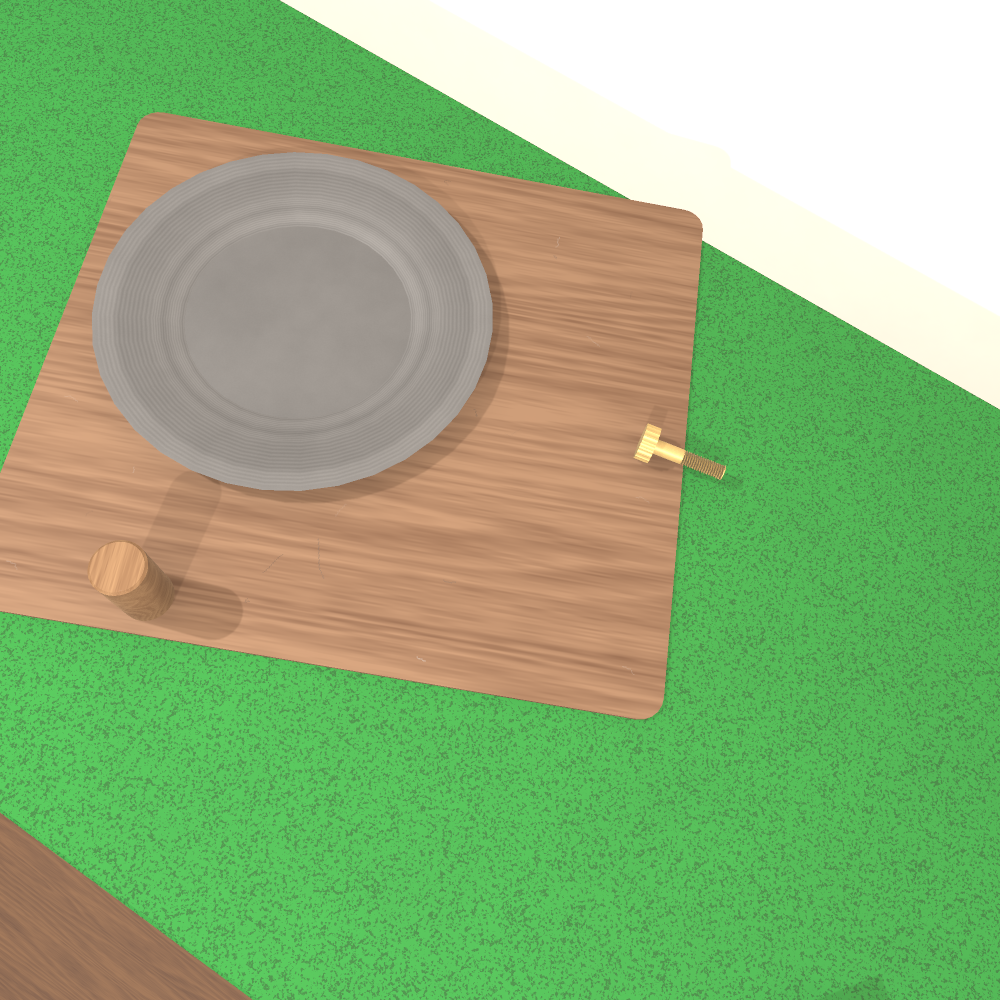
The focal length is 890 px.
the cylinder at column 131, row 580 depth value (metres): 0.464
spatial distance the bolt at column 673, row 453 to the cylinder at column 131, row 580 (metres): 0.326
estimated depth of the bolt at column 673, row 453 (metres): 0.566
the plate at column 292, row 321 observed depth (metres): 0.590
pixel column 7, row 860 compared to pixel column 153, row 274, nearer: pixel column 153, row 274
nearest to cam (pixel column 373, row 301|pixel column 744, row 943): pixel column 744, row 943
depth of pixel column 376, row 323 (metres): 0.595
